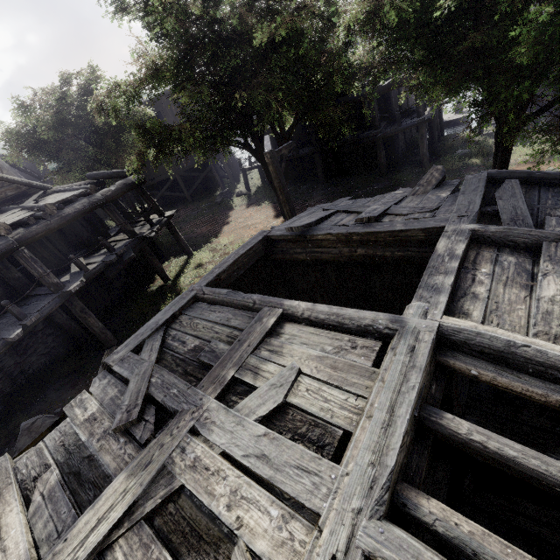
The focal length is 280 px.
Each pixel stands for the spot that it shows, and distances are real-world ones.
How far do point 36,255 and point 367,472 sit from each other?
14476 mm

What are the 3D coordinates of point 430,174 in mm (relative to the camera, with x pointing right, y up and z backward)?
(3929, 2745, -7289)

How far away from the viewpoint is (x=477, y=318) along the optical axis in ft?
11.0

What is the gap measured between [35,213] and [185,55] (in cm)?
783

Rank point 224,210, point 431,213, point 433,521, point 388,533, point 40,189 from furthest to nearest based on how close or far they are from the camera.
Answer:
point 224,210
point 40,189
point 431,213
point 433,521
point 388,533

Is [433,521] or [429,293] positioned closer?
[433,521]

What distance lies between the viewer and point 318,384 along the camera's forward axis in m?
3.24

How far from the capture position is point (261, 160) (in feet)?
50.8

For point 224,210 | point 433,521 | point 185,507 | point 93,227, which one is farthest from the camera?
point 224,210

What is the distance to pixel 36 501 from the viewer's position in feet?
10.8

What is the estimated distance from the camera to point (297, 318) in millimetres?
4301

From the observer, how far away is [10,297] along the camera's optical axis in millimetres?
10422

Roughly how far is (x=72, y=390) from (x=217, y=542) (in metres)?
10.1

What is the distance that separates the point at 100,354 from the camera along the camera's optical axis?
36.1 feet

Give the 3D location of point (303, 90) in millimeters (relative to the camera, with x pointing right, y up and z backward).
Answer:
(1037, 8473, -12523)

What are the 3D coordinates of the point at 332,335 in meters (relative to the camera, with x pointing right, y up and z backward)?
(0.72, -0.76, -3.82)

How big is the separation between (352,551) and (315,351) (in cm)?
198

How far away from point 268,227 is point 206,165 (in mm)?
15866

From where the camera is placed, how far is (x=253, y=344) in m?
4.06

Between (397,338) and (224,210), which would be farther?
(224,210)

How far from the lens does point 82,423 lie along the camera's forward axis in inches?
163

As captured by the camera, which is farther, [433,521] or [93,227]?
[93,227]

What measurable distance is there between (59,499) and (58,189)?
13617mm
